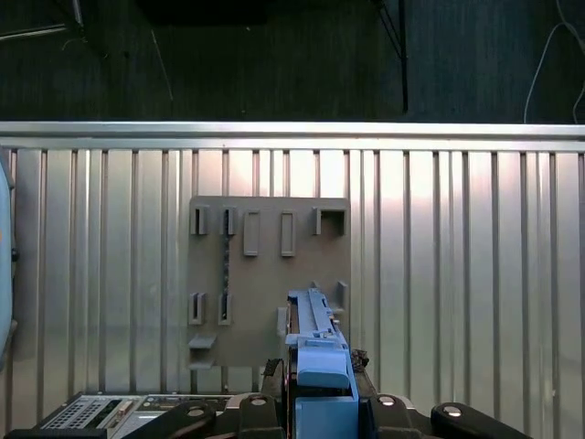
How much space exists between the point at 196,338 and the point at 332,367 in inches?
14.12

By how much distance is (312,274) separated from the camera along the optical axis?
0.461 meters

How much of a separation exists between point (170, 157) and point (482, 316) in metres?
0.460

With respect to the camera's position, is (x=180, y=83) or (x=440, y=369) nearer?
(x=440, y=369)

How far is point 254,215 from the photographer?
45.4cm

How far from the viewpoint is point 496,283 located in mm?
476

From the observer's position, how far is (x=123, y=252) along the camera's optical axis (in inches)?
18.35

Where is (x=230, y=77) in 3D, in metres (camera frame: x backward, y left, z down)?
(-1.297, 0.223, -0.527)

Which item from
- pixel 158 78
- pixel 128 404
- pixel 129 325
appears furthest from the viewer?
pixel 158 78

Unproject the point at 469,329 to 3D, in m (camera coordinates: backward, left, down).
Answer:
(-0.474, -0.233, 0.140)

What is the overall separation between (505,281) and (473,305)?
0.178ft

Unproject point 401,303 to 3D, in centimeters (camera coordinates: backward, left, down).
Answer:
(-47.3, -14.3, 10.4)

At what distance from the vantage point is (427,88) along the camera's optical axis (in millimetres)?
1306

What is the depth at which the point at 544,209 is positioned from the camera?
0.479 meters

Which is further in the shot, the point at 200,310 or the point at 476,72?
the point at 476,72

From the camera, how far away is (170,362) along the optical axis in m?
0.464

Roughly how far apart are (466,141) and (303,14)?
1.072 meters

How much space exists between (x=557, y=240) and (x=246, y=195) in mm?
419

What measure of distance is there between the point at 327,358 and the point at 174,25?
57.85 inches

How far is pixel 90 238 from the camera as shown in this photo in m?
0.465

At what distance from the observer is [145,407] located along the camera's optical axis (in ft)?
1.370

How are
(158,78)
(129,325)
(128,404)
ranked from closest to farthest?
(128,404), (129,325), (158,78)

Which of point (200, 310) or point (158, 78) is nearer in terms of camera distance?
point (200, 310)
